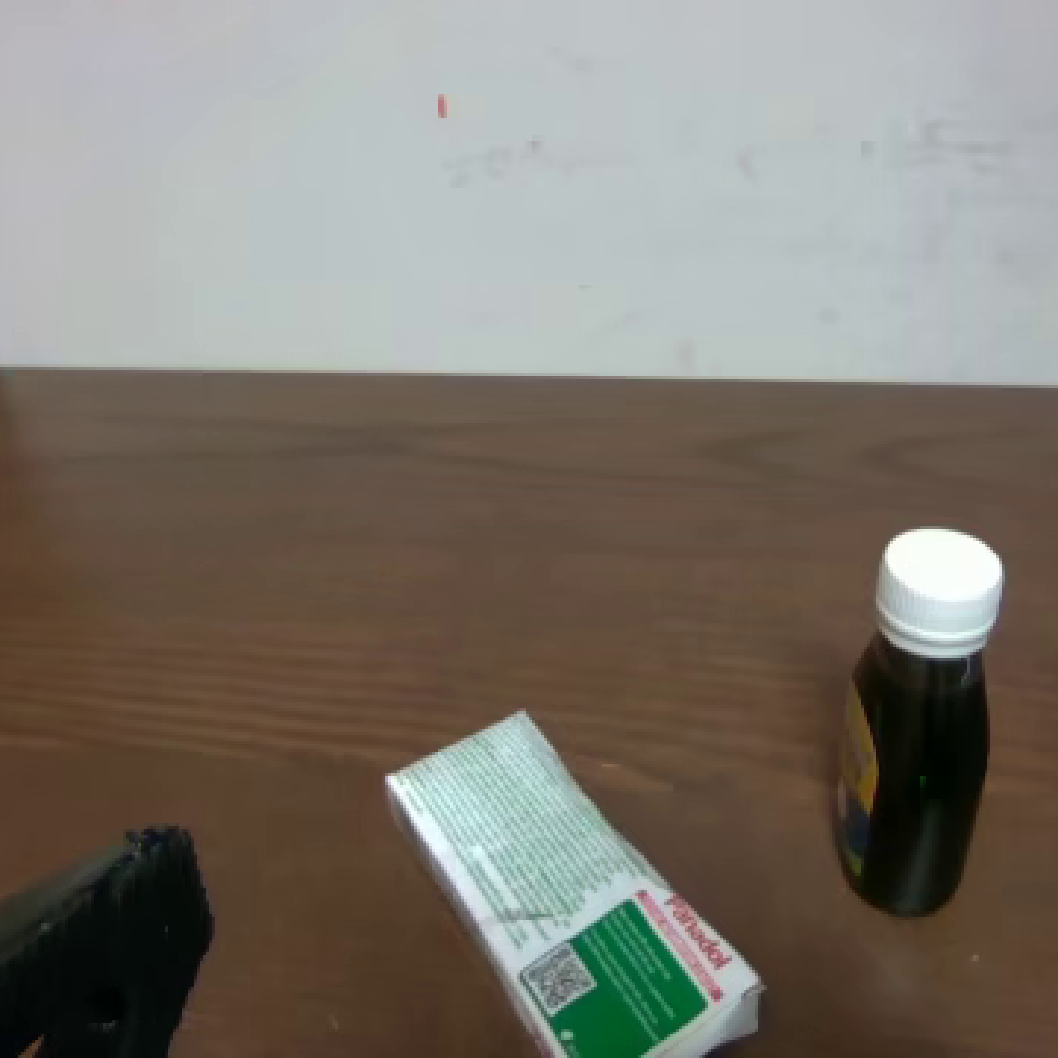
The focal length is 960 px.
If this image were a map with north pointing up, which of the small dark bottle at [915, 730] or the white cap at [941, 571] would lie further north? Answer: the white cap
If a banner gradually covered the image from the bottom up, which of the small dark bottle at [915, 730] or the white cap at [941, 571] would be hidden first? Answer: the small dark bottle
